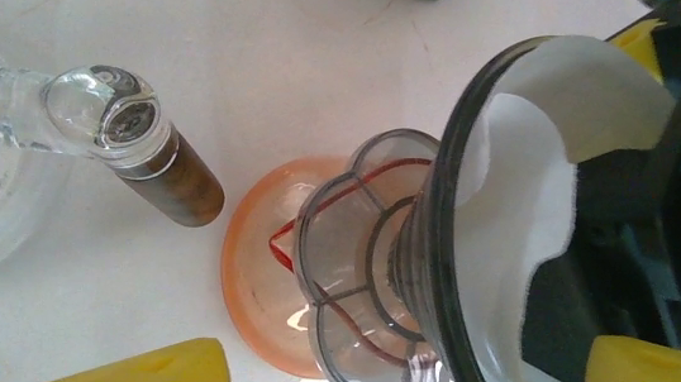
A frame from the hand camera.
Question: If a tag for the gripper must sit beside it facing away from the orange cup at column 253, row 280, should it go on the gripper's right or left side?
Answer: Right.

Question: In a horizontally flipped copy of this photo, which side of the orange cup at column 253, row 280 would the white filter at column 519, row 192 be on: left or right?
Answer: Left.

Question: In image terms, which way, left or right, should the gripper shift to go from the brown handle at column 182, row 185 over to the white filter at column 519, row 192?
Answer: Right.

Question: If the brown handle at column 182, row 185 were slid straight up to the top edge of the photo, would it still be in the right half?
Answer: No.

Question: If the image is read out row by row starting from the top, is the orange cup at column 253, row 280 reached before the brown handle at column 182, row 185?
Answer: No.

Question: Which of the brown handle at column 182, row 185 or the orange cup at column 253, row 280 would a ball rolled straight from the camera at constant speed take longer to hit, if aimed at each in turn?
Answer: The orange cup.

